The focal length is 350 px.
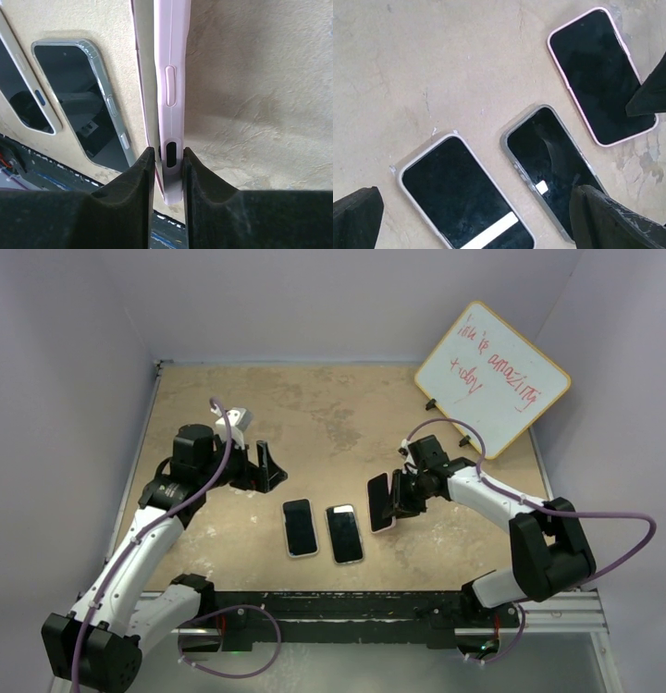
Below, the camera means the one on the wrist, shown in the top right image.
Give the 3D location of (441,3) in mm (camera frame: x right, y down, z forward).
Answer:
(-60, -125, 364)

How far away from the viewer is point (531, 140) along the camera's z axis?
1.228ft

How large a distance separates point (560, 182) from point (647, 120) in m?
0.166

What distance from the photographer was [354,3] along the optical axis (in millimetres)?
326

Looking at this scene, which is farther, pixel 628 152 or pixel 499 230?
pixel 628 152

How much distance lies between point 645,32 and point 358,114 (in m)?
0.395

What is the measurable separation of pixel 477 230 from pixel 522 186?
2.79 inches

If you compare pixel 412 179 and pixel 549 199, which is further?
pixel 549 199

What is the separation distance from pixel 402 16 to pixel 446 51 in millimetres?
54

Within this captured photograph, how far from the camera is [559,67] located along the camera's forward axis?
0.415 m

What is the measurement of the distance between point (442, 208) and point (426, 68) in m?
0.137

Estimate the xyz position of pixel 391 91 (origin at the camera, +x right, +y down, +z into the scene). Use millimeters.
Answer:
(-101, -31, 329)

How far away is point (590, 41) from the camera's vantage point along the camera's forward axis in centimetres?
43.6

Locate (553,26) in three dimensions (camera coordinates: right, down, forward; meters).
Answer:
(0.065, -0.118, 0.424)

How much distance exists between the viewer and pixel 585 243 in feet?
0.433

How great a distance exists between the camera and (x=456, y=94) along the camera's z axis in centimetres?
35.6

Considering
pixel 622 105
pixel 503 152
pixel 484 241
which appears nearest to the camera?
pixel 484 241

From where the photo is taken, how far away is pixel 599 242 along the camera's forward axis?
114 mm

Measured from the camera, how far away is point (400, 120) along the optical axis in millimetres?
328

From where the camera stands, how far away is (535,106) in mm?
396

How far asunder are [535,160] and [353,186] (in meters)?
0.181

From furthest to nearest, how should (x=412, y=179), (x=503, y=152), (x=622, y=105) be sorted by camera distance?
1. (x=622, y=105)
2. (x=503, y=152)
3. (x=412, y=179)
